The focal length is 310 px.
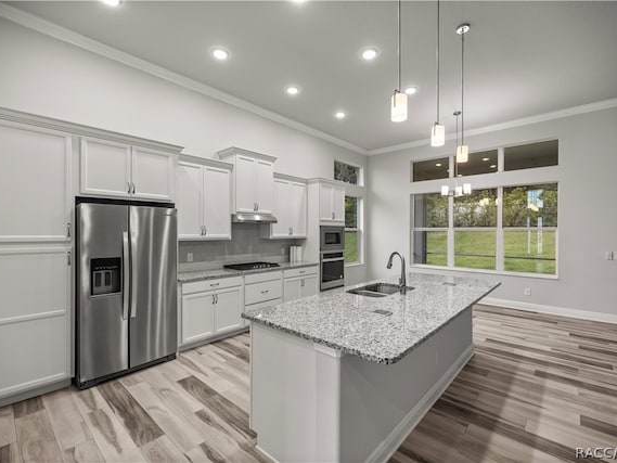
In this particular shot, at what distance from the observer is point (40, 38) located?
9.59ft

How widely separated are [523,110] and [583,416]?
4.33 m

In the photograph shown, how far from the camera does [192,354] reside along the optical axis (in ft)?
11.2

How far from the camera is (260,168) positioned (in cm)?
444

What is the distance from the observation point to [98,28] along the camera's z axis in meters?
2.98

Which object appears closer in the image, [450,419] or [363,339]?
[363,339]

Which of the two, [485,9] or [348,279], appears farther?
[348,279]

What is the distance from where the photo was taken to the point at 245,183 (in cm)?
425

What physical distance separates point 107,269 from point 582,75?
18.6 feet

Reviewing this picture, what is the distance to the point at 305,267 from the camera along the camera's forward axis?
4908 millimetres

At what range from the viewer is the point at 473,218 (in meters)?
5.76

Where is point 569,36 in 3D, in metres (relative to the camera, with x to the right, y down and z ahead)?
(2.53, -1.89, 2.94)

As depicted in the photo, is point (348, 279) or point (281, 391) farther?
point (348, 279)

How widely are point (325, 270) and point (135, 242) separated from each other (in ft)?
10.4

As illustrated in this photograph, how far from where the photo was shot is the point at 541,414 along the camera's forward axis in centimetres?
227

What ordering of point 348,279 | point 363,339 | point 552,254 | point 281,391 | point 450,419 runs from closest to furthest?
point 363,339 < point 281,391 < point 450,419 < point 552,254 < point 348,279

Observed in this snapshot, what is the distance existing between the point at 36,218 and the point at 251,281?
2.23 metres

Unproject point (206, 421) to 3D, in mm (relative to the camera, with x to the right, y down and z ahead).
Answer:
(-728, 1359, 2226)

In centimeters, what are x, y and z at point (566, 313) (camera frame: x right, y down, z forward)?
(404, 129, 476)

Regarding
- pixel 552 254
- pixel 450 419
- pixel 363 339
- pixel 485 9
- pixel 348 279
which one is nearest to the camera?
pixel 363 339

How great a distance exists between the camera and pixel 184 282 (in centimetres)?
338

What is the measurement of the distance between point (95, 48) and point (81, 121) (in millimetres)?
783

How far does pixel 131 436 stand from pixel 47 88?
3.13m
